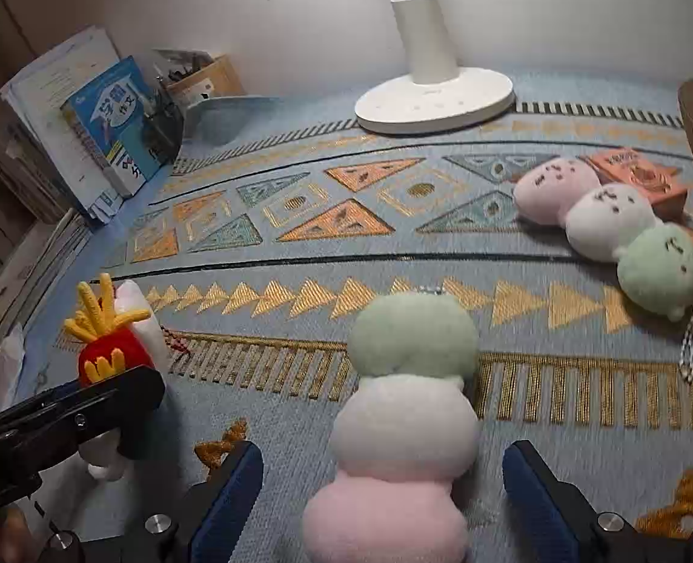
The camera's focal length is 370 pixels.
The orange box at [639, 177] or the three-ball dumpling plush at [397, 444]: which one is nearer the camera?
The three-ball dumpling plush is closer.

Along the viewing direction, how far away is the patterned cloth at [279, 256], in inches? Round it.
The camera is 9 in from the patterned cloth at [279, 256].

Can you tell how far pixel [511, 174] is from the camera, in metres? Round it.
Estimated at 0.22 m.

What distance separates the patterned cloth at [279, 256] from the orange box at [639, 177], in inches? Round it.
Approximately 9 in.

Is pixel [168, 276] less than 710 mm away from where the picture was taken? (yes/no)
yes

